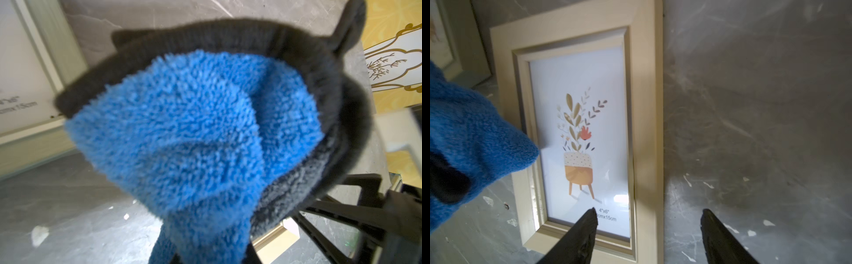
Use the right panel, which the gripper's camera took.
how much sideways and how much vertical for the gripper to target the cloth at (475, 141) Left 11.2 cm / up 3.9 cm
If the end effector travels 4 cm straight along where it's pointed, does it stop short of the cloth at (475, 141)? No
